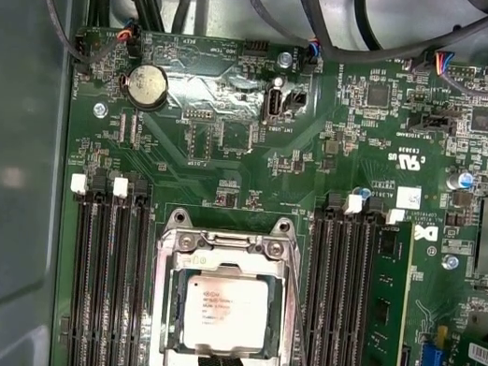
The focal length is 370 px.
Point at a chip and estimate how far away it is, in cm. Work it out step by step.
Position in the image: (481, 123)
Edges: (481, 131), (483, 108)
Apparent size = √((483 − 481)² + (131 − 108)²) = 23 px
True size ≈ 1.2 cm
Depth = focal length × true size ÷ apparent size = 370 × 1.2 ÷ 23 = 19.3 cm
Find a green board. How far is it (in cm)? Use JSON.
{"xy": [205, 151], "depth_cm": 19.6}
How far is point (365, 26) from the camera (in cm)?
19.9
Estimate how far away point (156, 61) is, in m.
0.194
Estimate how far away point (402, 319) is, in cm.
16.7
